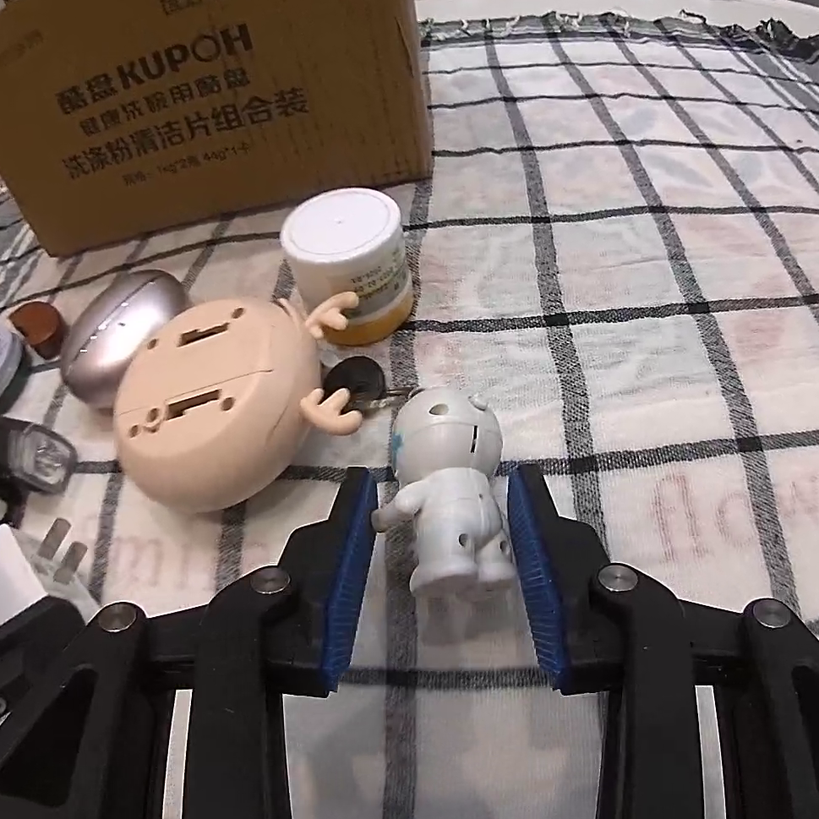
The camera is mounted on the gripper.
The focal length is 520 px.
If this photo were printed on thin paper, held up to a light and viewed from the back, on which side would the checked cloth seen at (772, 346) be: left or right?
Left.

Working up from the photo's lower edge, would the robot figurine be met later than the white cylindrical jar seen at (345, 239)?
No.

